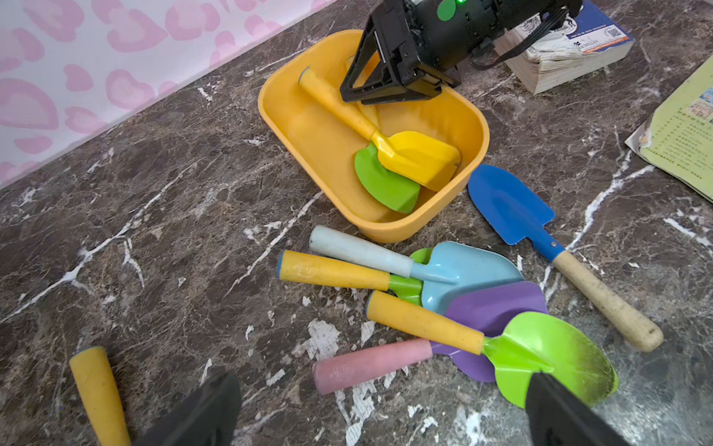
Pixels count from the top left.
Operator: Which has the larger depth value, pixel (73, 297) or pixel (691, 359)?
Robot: Pixel (73, 297).
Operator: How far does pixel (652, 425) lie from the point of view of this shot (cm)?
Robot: 22.5cm.
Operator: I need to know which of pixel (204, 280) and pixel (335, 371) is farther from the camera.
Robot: Pixel (204, 280).
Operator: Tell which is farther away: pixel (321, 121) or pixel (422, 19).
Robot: Pixel (321, 121).
